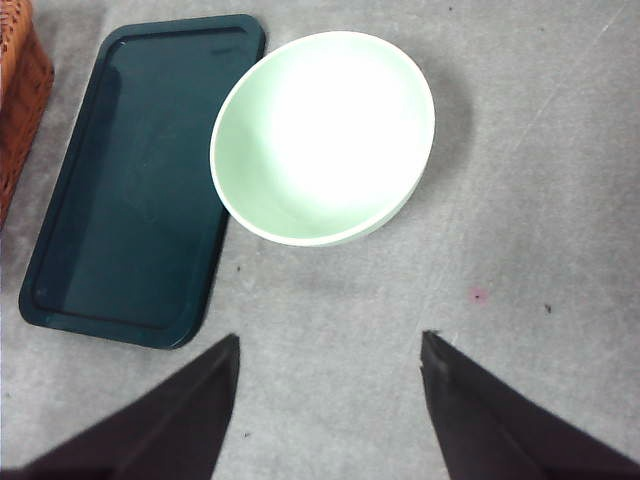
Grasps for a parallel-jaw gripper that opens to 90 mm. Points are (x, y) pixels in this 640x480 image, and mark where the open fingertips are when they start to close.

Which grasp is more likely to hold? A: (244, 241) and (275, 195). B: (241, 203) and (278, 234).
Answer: A

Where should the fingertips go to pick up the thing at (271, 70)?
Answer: [[383, 118], [435, 84]]

